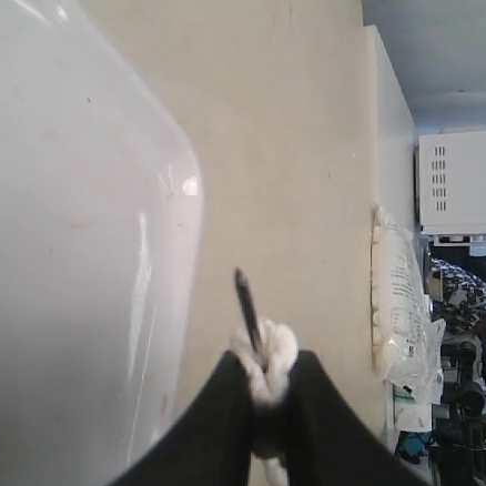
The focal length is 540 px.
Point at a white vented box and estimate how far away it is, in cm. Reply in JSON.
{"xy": [462, 169], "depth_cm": 154.9}
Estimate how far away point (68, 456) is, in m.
0.191
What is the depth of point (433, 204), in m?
1.573
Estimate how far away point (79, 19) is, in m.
0.212
